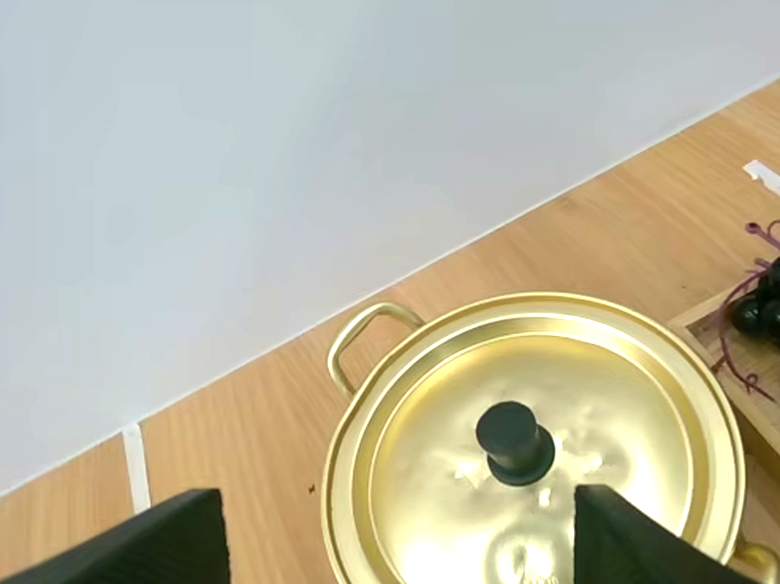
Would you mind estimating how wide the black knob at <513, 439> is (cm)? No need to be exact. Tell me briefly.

The span of the black knob at <513, 439> from edge to edge is 2 cm.

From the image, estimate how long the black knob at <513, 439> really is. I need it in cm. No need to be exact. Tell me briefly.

End to end, the black knob at <513, 439> spans about 3 cm.

